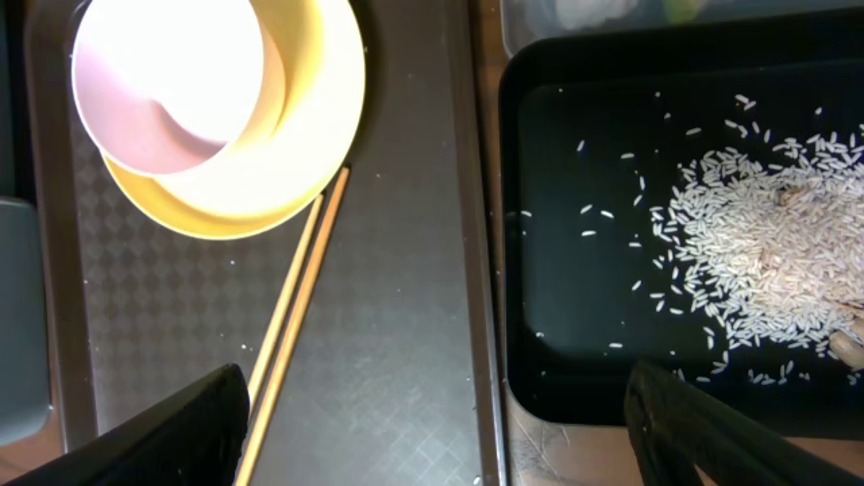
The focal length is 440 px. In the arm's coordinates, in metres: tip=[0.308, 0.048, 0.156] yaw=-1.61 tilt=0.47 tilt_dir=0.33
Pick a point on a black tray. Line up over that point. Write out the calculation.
Black tray: pixel (583, 81)
Going straight down, the gripper lands at: (480, 303)
Gap right in the picture ≈ 0.056 m
Gap up in the picture ≈ 0.124 m
Picture right, in the arm's axes = (cos(yaw), sin(yaw)) = (cos(-1.61), sin(-1.61)) = (-0.039, -0.999)
Picture up, in the arm's axes = (-sin(yaw), cos(yaw)) = (0.999, -0.039)
Move = gap right · picture right + gap up · picture up = 0.056 · (-0.039, -0.999) + 0.124 · (0.999, -0.039) = (0.122, -0.061) m
Goal = tip + move = (0.308, 0.048) + (0.122, -0.061) = (0.430, -0.013) m
Distance to move = √(0.122² + (-0.061)²) = 0.136 m
Lined up before the move (within 0.02 m)? 0.136 ≥ 0.02, so no
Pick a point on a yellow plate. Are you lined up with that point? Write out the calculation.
Yellow plate: pixel (223, 201)
Going straight down, the gripper lands at: (480, 303)
Gap right in the picture ≈ -0.166 m
Gap up in the picture ≈ 0.062 m
Picture right, in the arm's axes = (cos(yaw), sin(yaw)) = (cos(-1.61), sin(-1.61)) = (-0.039, -0.999)
Picture up, in the arm's axes = (-sin(yaw), cos(yaw)) = (0.999, -0.039)
Move = gap right · picture right + gap up · picture up = -0.166 · (-0.039, -0.999) + 0.062 · (0.999, -0.039) = (0.068, 0.163) m
Goal = tip + move = (0.308, 0.048) + (0.068, 0.163) = (0.376, 0.211) m
Distance to move = √(0.068² + 0.163²) = 0.177 m
Lined up (within 0.02 m)? 0.177 ≥ 0.02, so no
